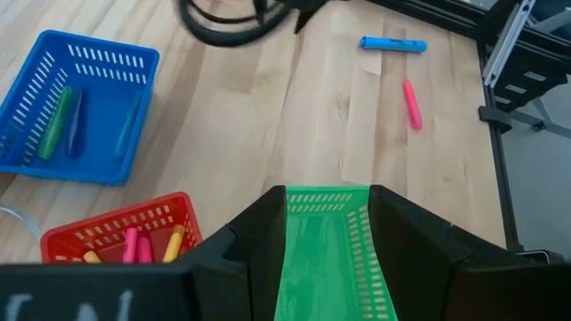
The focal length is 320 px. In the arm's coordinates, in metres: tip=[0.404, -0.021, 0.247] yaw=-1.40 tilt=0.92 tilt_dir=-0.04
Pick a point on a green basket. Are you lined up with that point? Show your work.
Green basket: at (332, 289)
Where the gripper would land, going straight down: (246, 290)
Error right in the picture ≈ 0.090 m
Error up in the picture ≈ 0.002 m
Picture right, in the arm's axes = (cos(yaw), sin(yaw)) = (cos(-1.40), sin(-1.40)) = (0.170, -0.985)
Picture up, in the arm's axes = (-sin(yaw), cos(yaw)) = (0.985, 0.170)
Move = error right × picture right + error up × picture up = 0.090 × (0.170, -0.985) + 0.002 × (0.985, 0.170) = (0.017, -0.088) m
New position = tip + move = (0.404, -0.021) + (0.017, -0.088) = (0.421, -0.109) m
Distance to move = √(0.017² + (-0.088)²) = 0.090 m
Lined up (within 0.02 m)? 0.090 ≥ 0.02, so no
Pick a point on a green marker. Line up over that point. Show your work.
Green marker: at (49, 140)
Where the gripper would land, going straight down: (246, 290)
Error right in the picture ≈ -0.213 m
Error up in the picture ≈ 0.130 m
Picture right, in the arm's axes = (cos(yaw), sin(yaw)) = (cos(-1.40), sin(-1.40)) = (0.170, -0.985)
Picture up, in the arm's axes = (-sin(yaw), cos(yaw)) = (0.985, 0.170)
Move = error right × picture right + error up × picture up = -0.213 × (0.170, -0.985) + 0.130 × (0.985, 0.170) = (0.092, 0.232) m
New position = tip + move = (0.404, -0.021) + (0.092, 0.232) = (0.496, 0.211) m
Distance to move = √(0.092² + 0.232²) = 0.250 m
Lined up before the move (within 0.02 m)? 0.250 ≥ 0.02, so no
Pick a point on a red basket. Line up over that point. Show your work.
Red basket: at (95, 233)
Where the gripper would land, going straight down: (246, 290)
Error right in the picture ≈ -0.139 m
Error up in the picture ≈ 0.037 m
Picture right, in the arm's axes = (cos(yaw), sin(yaw)) = (cos(-1.40), sin(-1.40)) = (0.170, -0.985)
Picture up, in the arm's axes = (-sin(yaw), cos(yaw)) = (0.985, 0.170)
Move = error right × picture right + error up × picture up = -0.139 × (0.170, -0.985) + 0.037 × (0.985, 0.170) = (0.013, 0.143) m
New position = tip + move = (0.404, -0.021) + (0.013, 0.143) = (0.417, 0.122) m
Distance to move = √(0.013² + 0.143²) = 0.144 m
Lined up before the move (within 0.02 m)? 0.144 ≥ 0.02, so no
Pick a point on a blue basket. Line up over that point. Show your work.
Blue basket: at (104, 68)
Where the gripper would land, going straight down: (246, 290)
Error right in the picture ≈ -0.184 m
Error up in the picture ≈ 0.222 m
Picture right, in the arm's axes = (cos(yaw), sin(yaw)) = (cos(-1.40), sin(-1.40)) = (0.170, -0.985)
Picture up, in the arm's axes = (-sin(yaw), cos(yaw)) = (0.985, 0.170)
Move = error right × picture right + error up × picture up = -0.184 × (0.170, -0.985) + 0.222 × (0.985, 0.170) = (0.187, 0.219) m
New position = tip + move = (0.404, -0.021) + (0.187, 0.219) = (0.591, 0.198) m
Distance to move = √(0.187² + 0.219²) = 0.288 m
Lined up before the move (within 0.02 m)? 0.288 ≥ 0.02, so no
